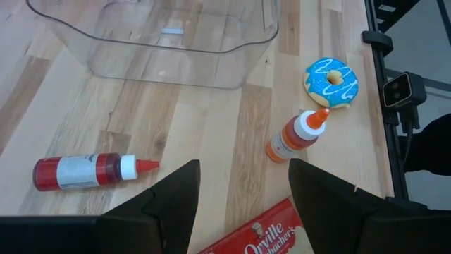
Not the length, the width: how wide is the donut? Tell me briefly. 8.1 cm
Estimate the camera's range to the donut. Tell me briefly. Estimated at 35.7 cm.
